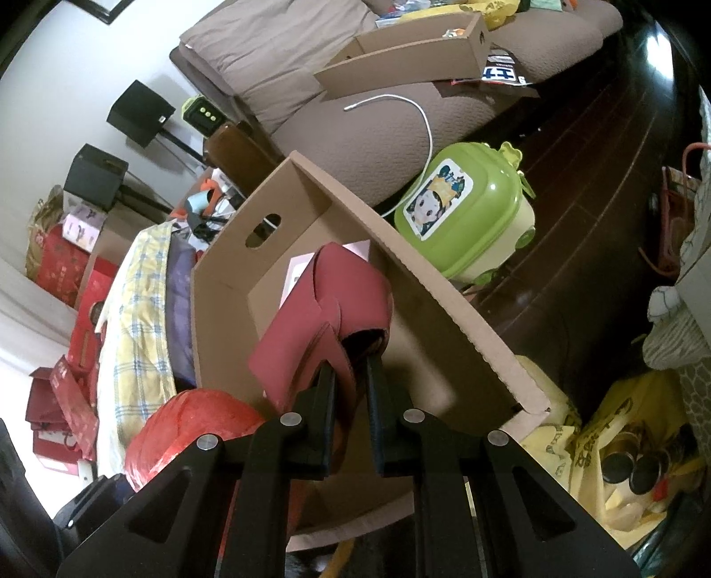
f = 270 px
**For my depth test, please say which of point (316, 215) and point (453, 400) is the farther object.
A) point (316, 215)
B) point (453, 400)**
A

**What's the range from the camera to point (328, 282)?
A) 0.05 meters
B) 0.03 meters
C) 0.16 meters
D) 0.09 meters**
C

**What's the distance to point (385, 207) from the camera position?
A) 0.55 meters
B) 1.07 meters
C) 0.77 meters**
A

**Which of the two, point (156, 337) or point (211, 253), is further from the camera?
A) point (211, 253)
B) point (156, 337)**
A

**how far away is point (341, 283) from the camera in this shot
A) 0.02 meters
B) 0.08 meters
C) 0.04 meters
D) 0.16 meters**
D

